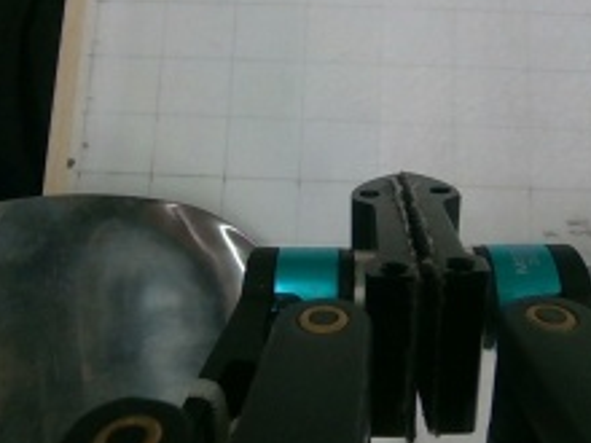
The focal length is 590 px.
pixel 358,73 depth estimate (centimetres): 19
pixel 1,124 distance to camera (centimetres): 31
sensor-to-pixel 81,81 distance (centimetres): 19
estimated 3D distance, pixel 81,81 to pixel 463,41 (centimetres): 13
